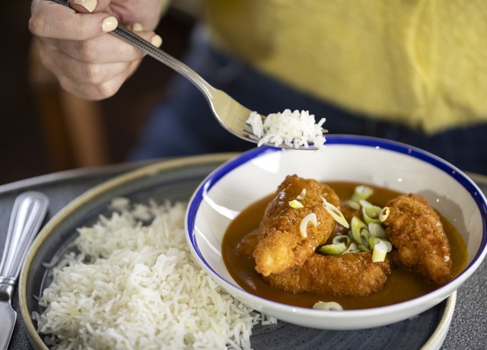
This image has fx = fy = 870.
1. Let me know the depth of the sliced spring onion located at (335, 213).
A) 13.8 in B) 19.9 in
B) 19.9 in
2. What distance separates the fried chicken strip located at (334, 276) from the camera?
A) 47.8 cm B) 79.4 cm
A) 47.8 cm
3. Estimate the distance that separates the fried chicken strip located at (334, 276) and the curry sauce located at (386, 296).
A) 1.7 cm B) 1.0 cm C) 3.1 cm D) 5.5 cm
C) 3.1 cm
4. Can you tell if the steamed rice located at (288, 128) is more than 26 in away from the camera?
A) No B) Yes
A) No
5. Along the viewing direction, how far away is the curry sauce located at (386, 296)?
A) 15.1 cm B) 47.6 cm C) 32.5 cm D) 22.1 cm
B) 47.6 cm
